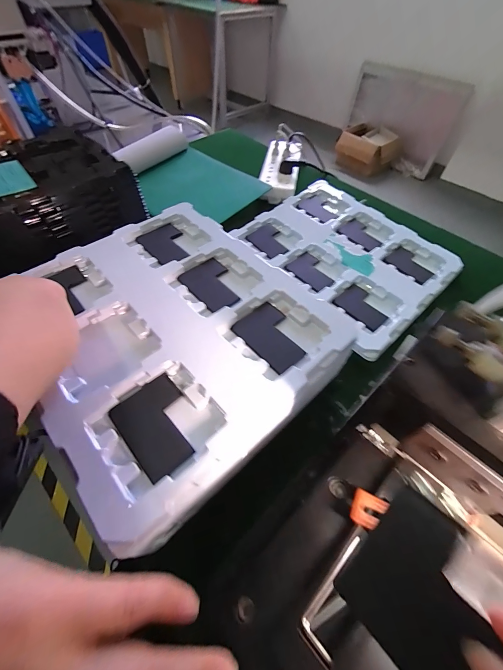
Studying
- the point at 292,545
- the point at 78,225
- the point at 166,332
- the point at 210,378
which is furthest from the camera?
the point at 78,225

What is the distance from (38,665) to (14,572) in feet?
0.092

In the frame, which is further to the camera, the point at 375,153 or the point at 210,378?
the point at 375,153

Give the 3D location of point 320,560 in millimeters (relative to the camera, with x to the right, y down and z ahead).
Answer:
(42, 137, 172)

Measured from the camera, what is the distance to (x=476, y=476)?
0.169m

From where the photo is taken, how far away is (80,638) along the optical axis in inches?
3.88

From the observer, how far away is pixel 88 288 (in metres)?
0.332

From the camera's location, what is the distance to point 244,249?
0.361 meters

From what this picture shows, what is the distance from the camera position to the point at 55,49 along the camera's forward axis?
2.045 feet

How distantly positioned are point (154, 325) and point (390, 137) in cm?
268.2

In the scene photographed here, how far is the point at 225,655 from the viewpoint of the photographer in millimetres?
129

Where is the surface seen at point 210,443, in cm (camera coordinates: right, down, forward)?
(-3.2, 8.6, 22.4)

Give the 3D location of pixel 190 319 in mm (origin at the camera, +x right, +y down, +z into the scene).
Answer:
(-64, -17, 297)

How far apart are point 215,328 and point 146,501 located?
159 millimetres

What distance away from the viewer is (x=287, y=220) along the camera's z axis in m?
0.535

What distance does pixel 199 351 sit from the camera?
273 millimetres

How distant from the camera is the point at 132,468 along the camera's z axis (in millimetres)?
219

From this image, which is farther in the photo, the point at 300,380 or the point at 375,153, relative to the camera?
the point at 375,153

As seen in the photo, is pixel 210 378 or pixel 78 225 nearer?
pixel 210 378

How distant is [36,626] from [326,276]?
462 millimetres

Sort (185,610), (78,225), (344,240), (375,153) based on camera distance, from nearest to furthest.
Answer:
1. (185,610)
2. (78,225)
3. (344,240)
4. (375,153)

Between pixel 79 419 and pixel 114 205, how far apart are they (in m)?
0.312

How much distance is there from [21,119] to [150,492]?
101.0cm
